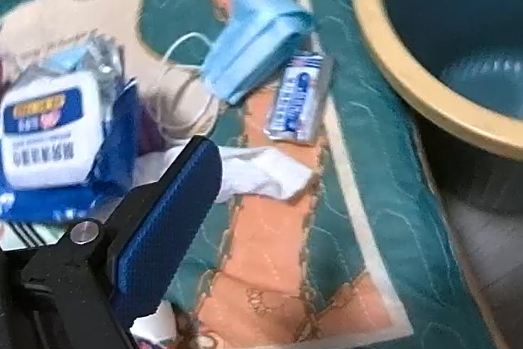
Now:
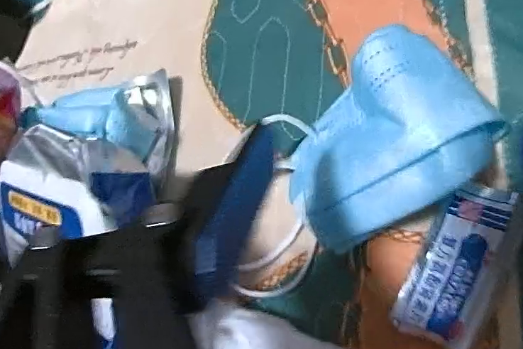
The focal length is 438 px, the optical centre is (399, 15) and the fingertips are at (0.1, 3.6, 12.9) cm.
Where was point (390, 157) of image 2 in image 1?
[252, 29]
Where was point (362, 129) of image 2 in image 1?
[238, 27]
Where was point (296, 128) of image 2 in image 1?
[202, 40]
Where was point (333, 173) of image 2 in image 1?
[224, 53]
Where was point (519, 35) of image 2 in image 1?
out of view
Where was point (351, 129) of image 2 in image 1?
[232, 31]
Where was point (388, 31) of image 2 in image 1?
out of view
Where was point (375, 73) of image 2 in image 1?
out of view
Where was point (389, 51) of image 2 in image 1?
out of view
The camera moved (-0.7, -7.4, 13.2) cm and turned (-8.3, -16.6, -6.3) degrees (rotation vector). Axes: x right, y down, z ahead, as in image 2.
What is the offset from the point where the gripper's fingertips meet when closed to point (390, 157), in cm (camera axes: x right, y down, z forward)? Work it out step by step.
Match in image 1: (252, 29)
Lens distortion: small
Without the rotation = (252, 29) rotated by (8.3, 16.6, 6.3) degrees = (386, -43)
Disparity in y = -43 − 157 = -200 px
Pixels from centre = -43 − 15 = -58 px
Depth = (focal length × move down − pixels from centre × move ahead) / disparity = (438 × (-7.4) − (-58) × 13.2) / (-200) = (-3241.2 − (-765.6)) / (-200) = -2475.6 / (-200) = 12.4 cm
Right of the camera ≈ -0.2 cm
Down from the camera ≈ 4.2 cm
Offset = (right, down, depth) − fingertips = (-0.2, 4.2, 12.4) − (0.1, 3.6, 12.9) = (-0.3, 0.6, -0.5) cm
Between the fingers? yes
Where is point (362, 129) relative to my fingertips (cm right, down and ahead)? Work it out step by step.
Match in image 1: (238, 27)
Lens distortion: small
Without the rotation = (238, 27) rotated by (8.3, 16.6, 6.3) degrees = (374, -46)
Disparity in y = -46 − 129 = -175 px
Pixels from centre = -46 − 15 = -61 px
Depth = (focal length × move down − pixels from centre × move ahead) / disparity = (438 × (-7.4) − (-61) × 13.2) / (-175) = (-3241.2 − (-805.2)) / (-175) = -2436 / (-175) = 13.9 cm
Right of the camera = (x − centre x) × depth / focal length = (362 − 399) × 13.9 / 438 = -1.2 cm
Down from the camera = (y − centre y) × depth / focal length = (129 − 15) × 13.9 / 438 = 3.6 cm
Offset = (right, down, depth) − fingertips = (-1.2, 3.6, 13.9) − (0.1, 3.6, 12.9) = (-1.3, 0.0, 1.0) cm
Between the fingers? maybe
